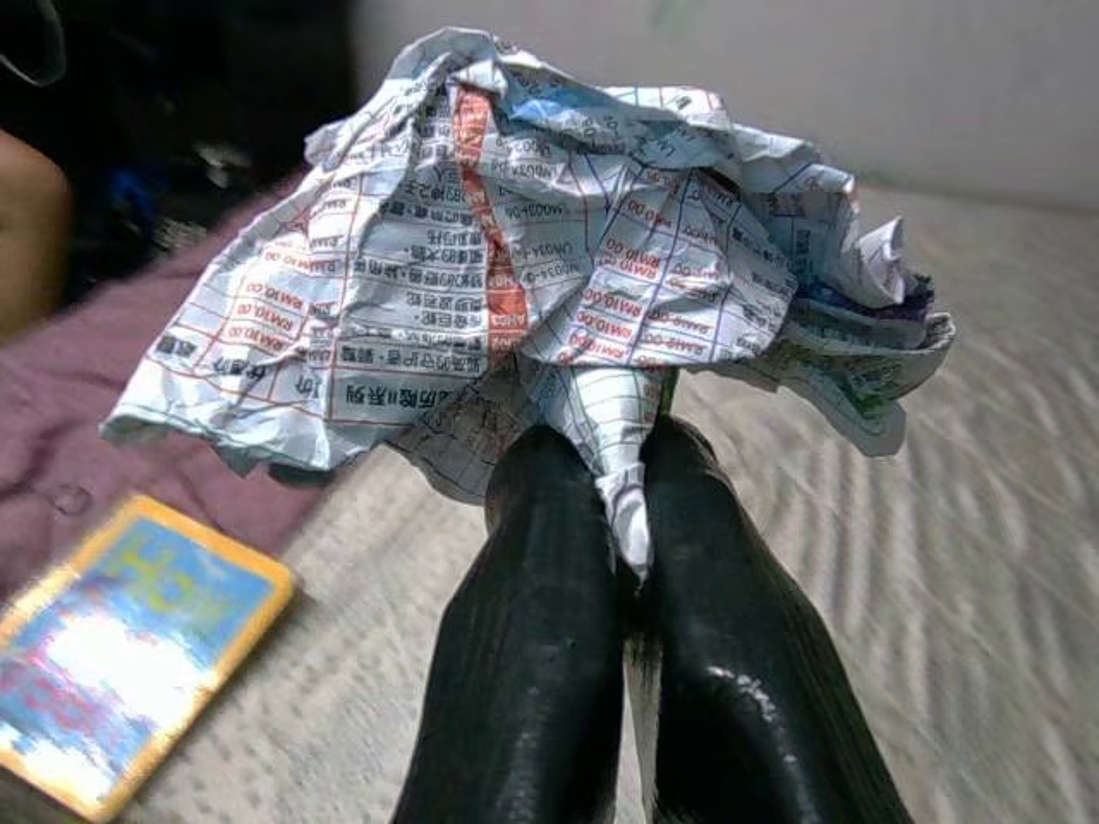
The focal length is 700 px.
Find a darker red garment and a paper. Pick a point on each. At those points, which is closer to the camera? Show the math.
Darker red garment: pixel (55, 484), depth ≈ 54.6 cm
Paper: pixel (498, 256), depth ≈ 9.6 cm
Comparison: 9.6 < 54.6
Closer to the camera: paper
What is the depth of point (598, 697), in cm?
5.7
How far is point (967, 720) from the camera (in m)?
0.455
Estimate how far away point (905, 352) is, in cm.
10.8
